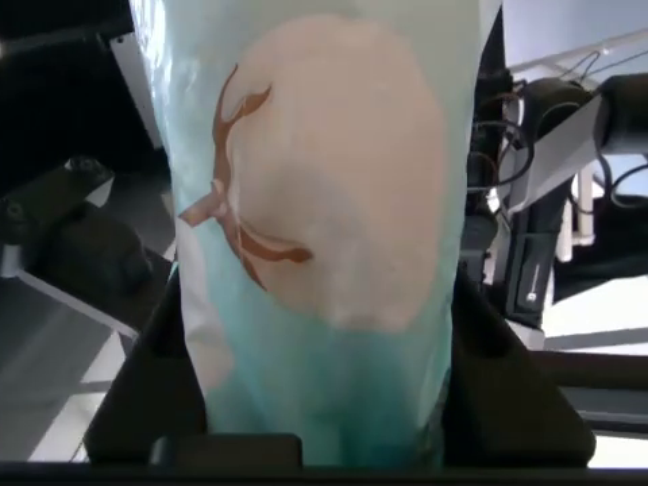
Q1. Estimate the camera's range to point (539, 153).
A1. ~47.8 cm.

Q2. Camera-wise, point (528, 240) or point (505, 118), which is closer?
A2. Point (505, 118).

Q3. Is the separation between point (513, 265) and the camera under 20 cm? Answer yes or no.
A3. No.

Q4. what is distance between point (539, 153) and point (513, 265)
A4. ~15.4 cm.

